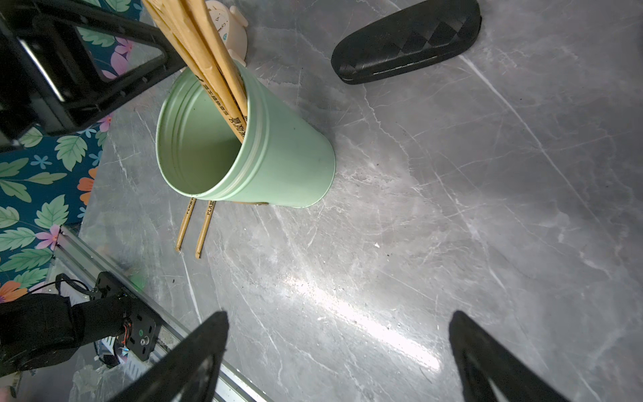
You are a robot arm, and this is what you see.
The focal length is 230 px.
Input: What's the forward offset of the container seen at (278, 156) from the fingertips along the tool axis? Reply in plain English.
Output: About 122 mm, forward only.
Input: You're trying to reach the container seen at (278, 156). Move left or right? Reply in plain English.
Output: That's left.
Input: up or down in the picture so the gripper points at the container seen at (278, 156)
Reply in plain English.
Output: Go up to aim at the container seen at (278, 156).
